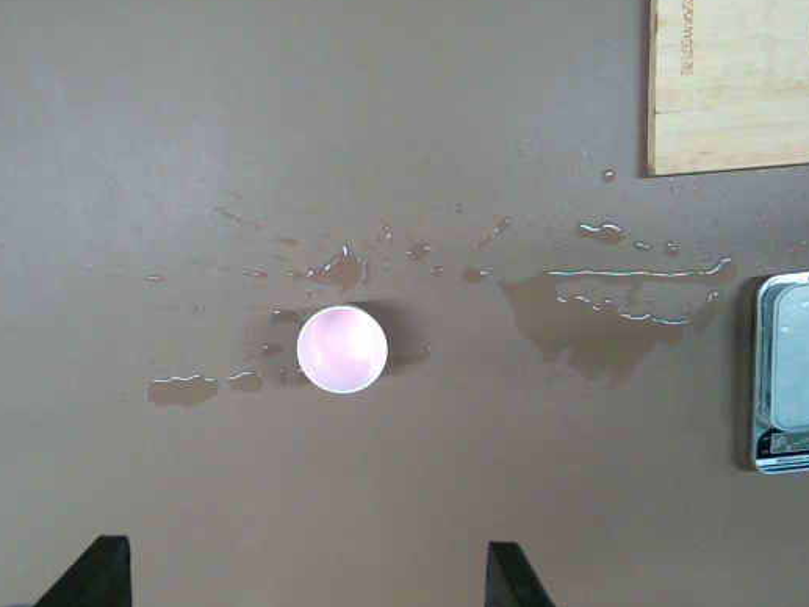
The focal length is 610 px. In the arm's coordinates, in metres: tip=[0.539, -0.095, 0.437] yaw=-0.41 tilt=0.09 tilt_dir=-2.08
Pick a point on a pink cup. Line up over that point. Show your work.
Pink cup: at (340, 343)
Spot straight below the gripper: (340, 337)
Gap right in the picture ~ 0.000 m
Gap up in the picture ~ -0.007 m
Picture right, in the arm's axes = (cos(yaw), sin(yaw)) = (cos(-0.41), sin(-0.41)) = (0.917, -0.399)
Picture up, in the arm's axes = (-sin(yaw), cos(yaw)) = (0.399, 0.917)
Move = gap right * picture right + gap up * picture up = 0.000 * (0.917, -0.399) + (-0.007) * (0.399, 0.917) = (-0.003, -0.006) m
Target = tip + move = (0.539, -0.095) + (-0.003, -0.006) = (0.536, -0.101) m
Distance to move = sqrt((-0.003)**2 + (-0.006)**2) = 0.007 m
Lined up before moving (within 0.02 m)? 0.007 < 0.02, so yes
